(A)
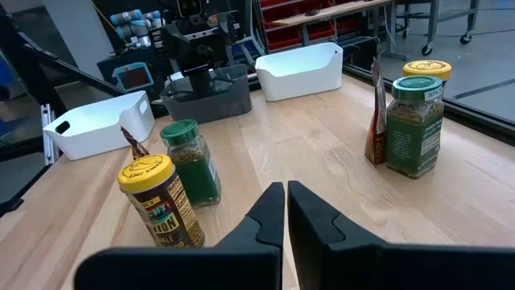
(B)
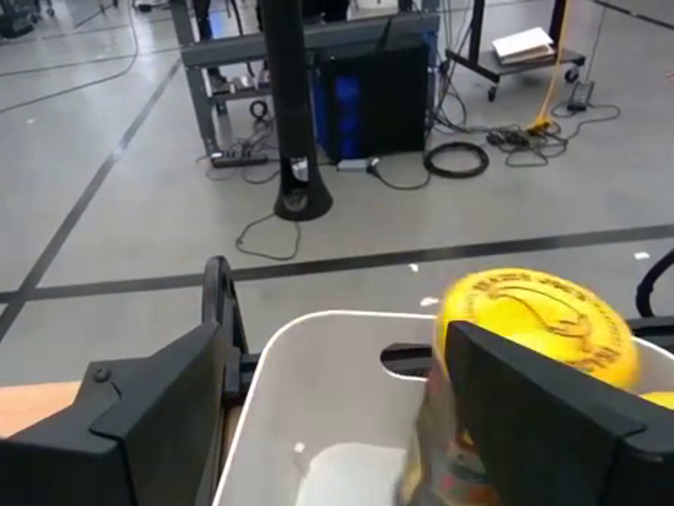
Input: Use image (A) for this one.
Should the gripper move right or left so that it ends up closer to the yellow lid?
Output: left
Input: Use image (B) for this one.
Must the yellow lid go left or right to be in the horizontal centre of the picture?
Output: left
